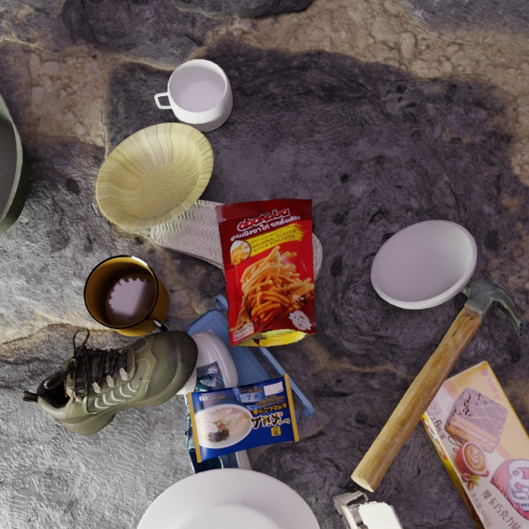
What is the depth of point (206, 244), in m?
0.950
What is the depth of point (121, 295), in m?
0.892
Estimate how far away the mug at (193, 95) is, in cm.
101.8
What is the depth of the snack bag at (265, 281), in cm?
90.9
